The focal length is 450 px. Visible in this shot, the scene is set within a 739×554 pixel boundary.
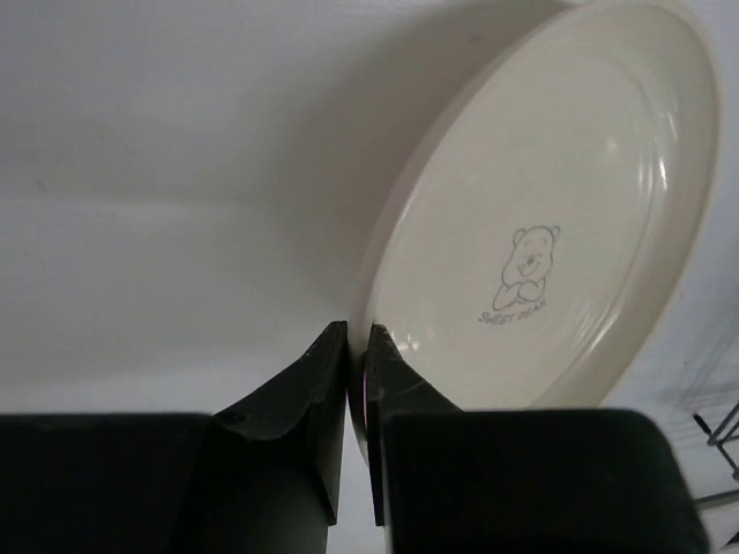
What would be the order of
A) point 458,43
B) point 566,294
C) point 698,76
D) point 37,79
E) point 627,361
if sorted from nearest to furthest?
point 37,79, point 458,43, point 698,76, point 566,294, point 627,361

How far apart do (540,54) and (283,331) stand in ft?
0.462

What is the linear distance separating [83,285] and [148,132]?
0.063m

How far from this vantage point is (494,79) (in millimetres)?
141

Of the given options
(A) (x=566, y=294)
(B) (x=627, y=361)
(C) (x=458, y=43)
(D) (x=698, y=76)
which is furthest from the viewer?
(B) (x=627, y=361)

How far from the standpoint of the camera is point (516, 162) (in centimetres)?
16.4

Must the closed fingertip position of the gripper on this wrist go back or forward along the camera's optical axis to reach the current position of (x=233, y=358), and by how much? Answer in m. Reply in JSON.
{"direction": "forward", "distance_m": 0.046}

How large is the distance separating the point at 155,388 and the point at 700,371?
0.338 meters

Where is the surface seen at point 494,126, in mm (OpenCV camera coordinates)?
(41, -53, 153)

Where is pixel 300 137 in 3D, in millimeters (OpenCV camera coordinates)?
(-23, -47, 147)

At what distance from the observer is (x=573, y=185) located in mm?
182

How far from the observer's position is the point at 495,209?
17.1cm

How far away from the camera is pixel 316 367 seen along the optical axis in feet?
0.336

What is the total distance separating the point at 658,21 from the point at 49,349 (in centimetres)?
24.5

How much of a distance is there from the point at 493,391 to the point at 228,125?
16.9cm

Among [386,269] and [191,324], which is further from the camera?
[191,324]

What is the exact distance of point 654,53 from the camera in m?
0.160

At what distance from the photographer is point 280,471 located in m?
0.050

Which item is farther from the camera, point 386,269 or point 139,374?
point 139,374

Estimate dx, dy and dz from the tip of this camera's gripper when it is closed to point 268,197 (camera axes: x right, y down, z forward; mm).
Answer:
(-30, -46, 7)

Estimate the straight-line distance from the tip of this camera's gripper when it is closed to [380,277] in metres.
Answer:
0.021

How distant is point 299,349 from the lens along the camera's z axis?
20.2cm

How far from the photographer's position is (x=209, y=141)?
0.461 ft

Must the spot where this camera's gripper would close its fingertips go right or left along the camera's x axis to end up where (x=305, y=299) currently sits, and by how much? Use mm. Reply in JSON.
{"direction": "left", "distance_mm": 22}

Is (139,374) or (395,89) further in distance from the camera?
(139,374)

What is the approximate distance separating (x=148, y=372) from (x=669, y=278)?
248 millimetres

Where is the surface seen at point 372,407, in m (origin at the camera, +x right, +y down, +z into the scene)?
(0.000, 0.022, 0.080)
